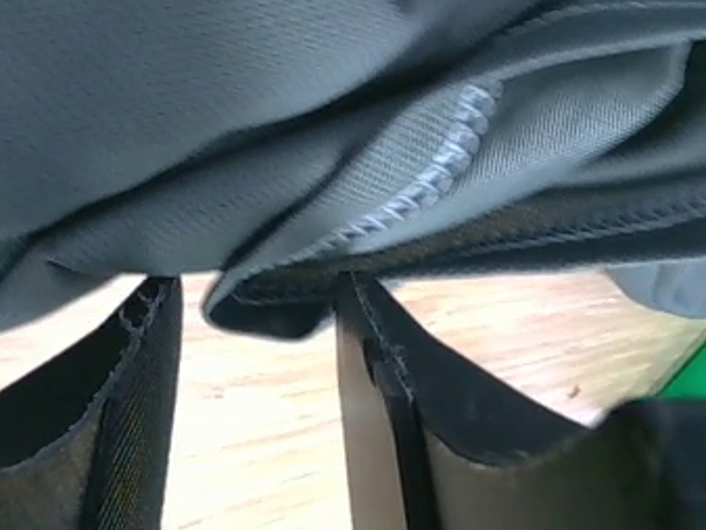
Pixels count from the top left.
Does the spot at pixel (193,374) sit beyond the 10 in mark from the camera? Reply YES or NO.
NO
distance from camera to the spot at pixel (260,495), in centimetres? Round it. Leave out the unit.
27
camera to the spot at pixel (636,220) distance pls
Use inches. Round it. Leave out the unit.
6
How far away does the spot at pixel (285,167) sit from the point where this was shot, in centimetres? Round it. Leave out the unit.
12
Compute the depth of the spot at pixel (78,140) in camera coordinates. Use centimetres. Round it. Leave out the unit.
10
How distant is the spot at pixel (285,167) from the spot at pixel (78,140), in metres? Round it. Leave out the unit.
0.03
